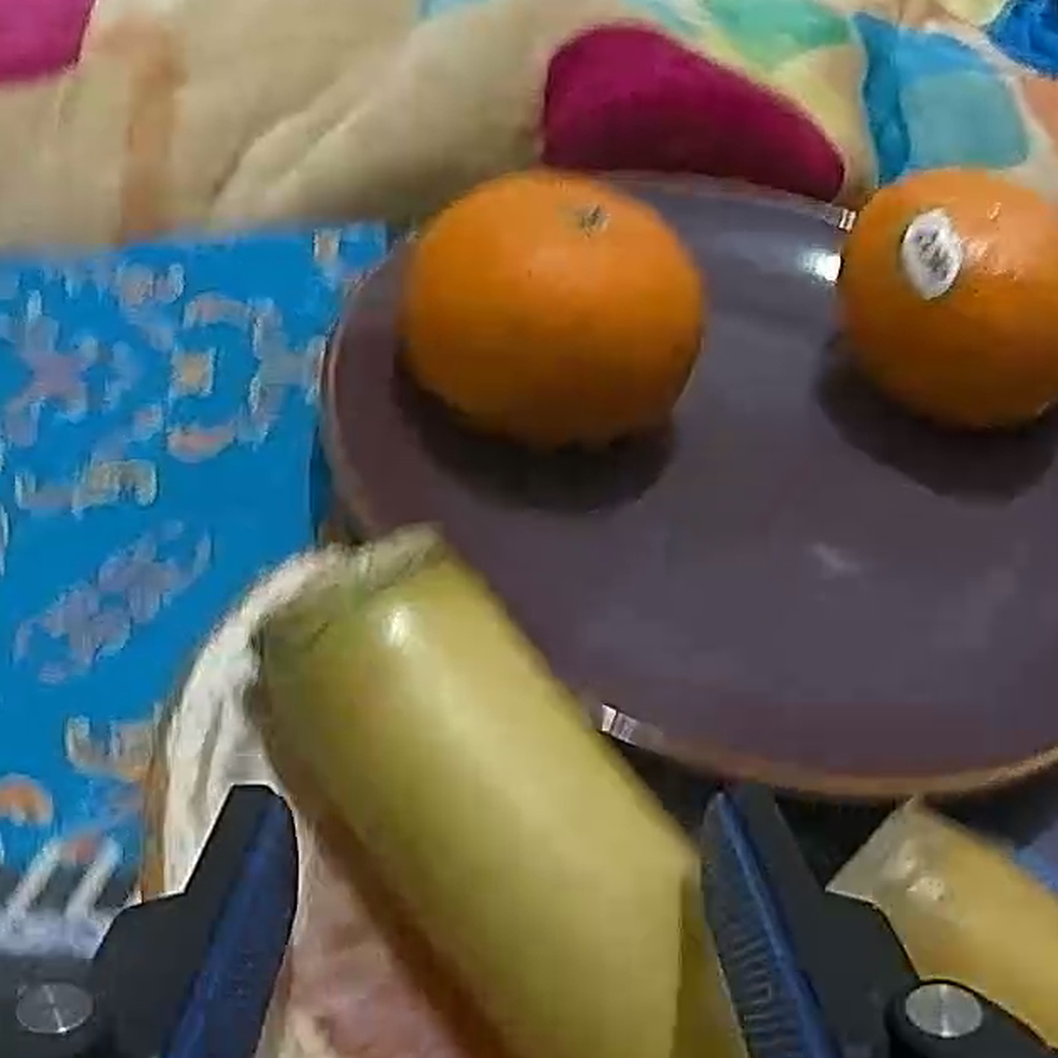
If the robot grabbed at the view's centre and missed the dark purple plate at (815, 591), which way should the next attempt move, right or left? right
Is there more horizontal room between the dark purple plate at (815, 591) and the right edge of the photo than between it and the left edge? no
